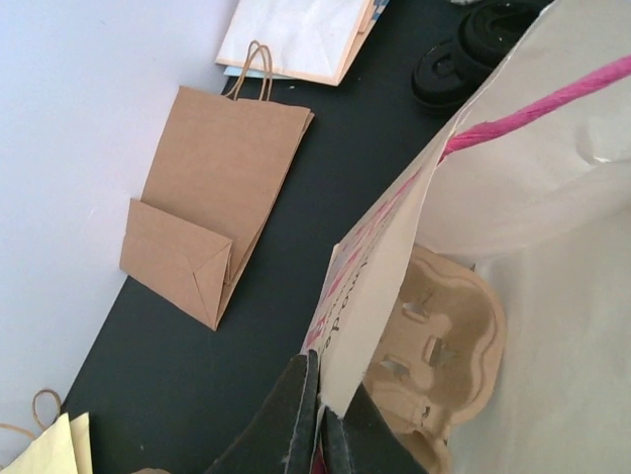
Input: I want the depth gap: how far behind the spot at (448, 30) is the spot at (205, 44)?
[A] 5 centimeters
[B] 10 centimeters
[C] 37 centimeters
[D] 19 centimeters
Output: D
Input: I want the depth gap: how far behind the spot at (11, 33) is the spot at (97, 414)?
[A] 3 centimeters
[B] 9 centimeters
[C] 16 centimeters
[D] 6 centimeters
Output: B
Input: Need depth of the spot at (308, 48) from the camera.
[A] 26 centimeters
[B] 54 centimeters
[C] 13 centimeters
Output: B
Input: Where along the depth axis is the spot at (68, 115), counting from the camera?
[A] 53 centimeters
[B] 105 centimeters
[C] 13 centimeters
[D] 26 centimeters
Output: A
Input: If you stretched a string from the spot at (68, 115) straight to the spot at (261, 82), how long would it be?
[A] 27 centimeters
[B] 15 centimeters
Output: A
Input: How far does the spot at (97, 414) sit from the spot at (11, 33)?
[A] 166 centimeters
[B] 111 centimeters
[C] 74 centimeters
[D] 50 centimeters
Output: D
